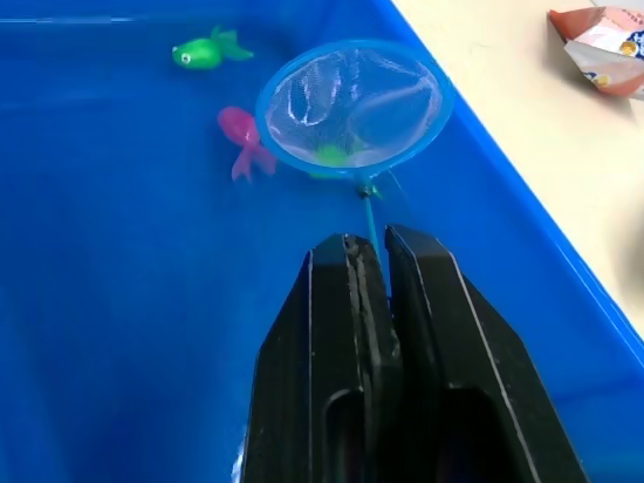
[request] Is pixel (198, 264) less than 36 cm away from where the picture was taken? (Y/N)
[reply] Y.
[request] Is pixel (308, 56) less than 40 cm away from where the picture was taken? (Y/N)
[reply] Y.
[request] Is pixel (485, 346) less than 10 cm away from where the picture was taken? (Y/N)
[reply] Y.
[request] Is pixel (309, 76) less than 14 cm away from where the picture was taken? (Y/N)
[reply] N.
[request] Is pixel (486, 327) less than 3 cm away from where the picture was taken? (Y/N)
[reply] N.
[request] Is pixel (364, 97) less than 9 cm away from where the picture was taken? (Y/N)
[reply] N.
